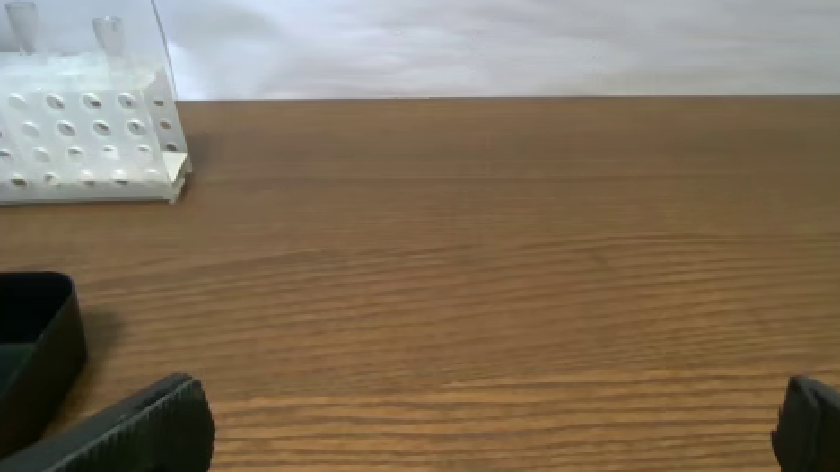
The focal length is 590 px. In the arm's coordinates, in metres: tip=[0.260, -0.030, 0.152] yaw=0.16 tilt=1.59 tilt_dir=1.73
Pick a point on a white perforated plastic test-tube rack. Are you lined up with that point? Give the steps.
White perforated plastic test-tube rack: at (52, 128)
Going straight down, the gripper lands: below the picture
Gap right in the picture ≈ -0.315 m
Gap up in the picture ≈ 0.282 m
Picture right, in the arm's axes = (cos(yaw), sin(yaw)) = (cos(0.16), sin(0.16)) = (0.987, 0.159)
Picture up, in the arm's axes = (-sin(yaw), cos(yaw)) = (-0.159, 0.987)
Move = gap right * picture right + gap up * picture up = -0.315 * (0.987, 0.159) + 0.282 * (-0.159, 0.987) = (-0.356, 0.228) m
New position = tip + move = (0.260, -0.030) + (-0.356, 0.228) = (-0.096, 0.198) m
Distance to move = sqrt((-0.356)^2 + 0.228^2) = 0.423 m
Lined up (within 0.02 m)? 0.423 >= 0.02, so no
